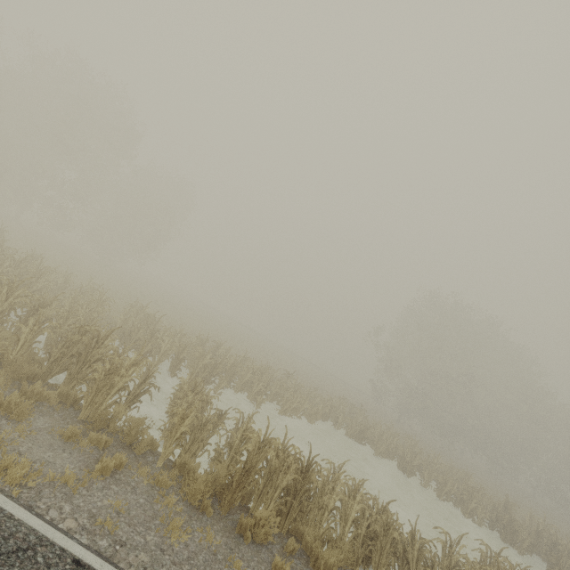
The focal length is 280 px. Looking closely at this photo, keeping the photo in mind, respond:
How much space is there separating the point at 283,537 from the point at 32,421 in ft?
19.9

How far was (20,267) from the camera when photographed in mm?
11758

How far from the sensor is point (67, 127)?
26.3 metres

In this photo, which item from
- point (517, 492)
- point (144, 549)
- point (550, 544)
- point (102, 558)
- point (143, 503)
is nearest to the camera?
point (102, 558)

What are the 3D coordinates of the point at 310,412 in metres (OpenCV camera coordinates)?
(1.57, 7.90, 17.62)

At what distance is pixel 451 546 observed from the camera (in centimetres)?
886

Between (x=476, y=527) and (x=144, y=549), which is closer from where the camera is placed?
(x=144, y=549)

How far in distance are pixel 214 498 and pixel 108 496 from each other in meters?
2.38

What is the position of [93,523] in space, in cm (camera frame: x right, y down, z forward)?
(-309, 386, 461)

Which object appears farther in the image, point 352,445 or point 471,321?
point 471,321

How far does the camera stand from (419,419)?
34.7 metres

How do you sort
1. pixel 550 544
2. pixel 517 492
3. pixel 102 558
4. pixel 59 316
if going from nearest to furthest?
pixel 102 558
pixel 59 316
pixel 550 544
pixel 517 492

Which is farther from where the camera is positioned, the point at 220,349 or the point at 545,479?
the point at 545,479

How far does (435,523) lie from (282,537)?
1251 cm

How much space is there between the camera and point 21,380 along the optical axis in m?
6.93

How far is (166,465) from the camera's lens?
6.86 m

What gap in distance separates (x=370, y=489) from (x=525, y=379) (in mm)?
31284

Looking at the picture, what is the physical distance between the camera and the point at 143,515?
5.23 metres

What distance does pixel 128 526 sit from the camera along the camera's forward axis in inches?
191

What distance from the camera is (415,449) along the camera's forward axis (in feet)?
66.0
